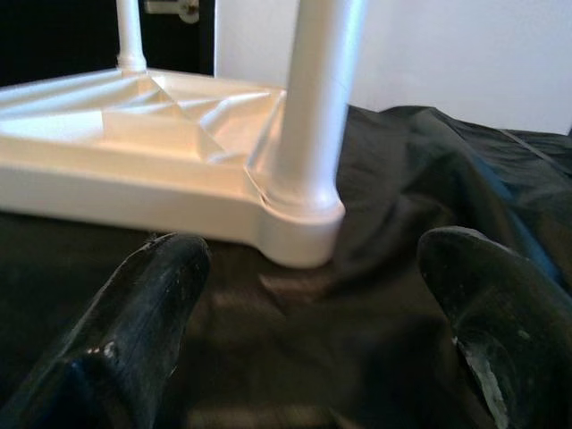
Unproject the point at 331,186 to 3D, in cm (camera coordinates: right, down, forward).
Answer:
(2.6, -1.4, 21.5)

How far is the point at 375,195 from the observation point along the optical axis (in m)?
0.318

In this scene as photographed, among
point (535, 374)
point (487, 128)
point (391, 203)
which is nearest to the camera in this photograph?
point (535, 374)

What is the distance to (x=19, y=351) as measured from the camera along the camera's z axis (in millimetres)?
136

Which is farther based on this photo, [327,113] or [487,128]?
[487,128]

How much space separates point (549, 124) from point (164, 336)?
941 mm

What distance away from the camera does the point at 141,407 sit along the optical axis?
6.6cm

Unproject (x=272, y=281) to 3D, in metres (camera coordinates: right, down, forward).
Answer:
(-0.008, 0.040, 0.200)

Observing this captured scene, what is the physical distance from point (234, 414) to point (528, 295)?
10.1cm

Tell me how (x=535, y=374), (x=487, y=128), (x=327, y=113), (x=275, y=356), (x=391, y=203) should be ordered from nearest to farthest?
(x=535, y=374) < (x=275, y=356) < (x=327, y=113) < (x=391, y=203) < (x=487, y=128)

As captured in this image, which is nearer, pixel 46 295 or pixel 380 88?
pixel 46 295

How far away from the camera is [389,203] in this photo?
30.1 cm

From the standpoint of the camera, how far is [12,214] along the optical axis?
23.6 cm

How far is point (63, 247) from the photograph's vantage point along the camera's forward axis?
206 mm

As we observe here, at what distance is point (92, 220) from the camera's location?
0.777 ft

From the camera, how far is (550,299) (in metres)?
0.062

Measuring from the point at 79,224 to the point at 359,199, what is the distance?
0.692 ft

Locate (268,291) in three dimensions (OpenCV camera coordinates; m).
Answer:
(-0.010, 0.043, 0.191)

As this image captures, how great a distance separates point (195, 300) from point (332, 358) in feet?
0.255

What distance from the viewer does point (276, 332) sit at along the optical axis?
16.3 centimetres

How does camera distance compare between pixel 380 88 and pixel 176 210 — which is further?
pixel 380 88

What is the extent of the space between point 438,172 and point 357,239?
0.115 m

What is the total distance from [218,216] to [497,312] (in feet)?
0.595
